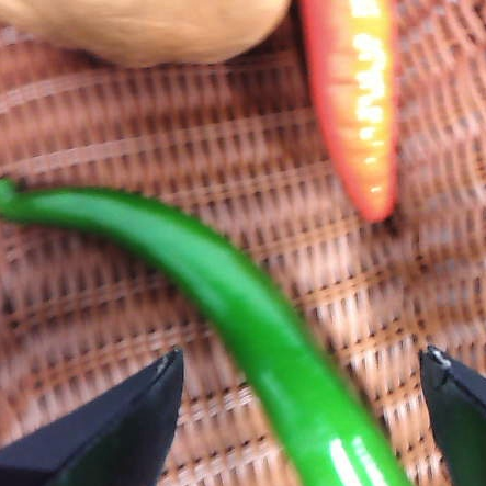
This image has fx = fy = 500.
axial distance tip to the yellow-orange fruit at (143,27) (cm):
4
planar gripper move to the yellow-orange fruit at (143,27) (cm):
4 left / 8 up
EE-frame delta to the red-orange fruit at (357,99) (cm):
2 right / 7 up / 5 forward
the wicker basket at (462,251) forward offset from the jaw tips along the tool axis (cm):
4
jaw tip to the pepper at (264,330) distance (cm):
2
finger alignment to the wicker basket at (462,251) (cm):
5 right / 2 up
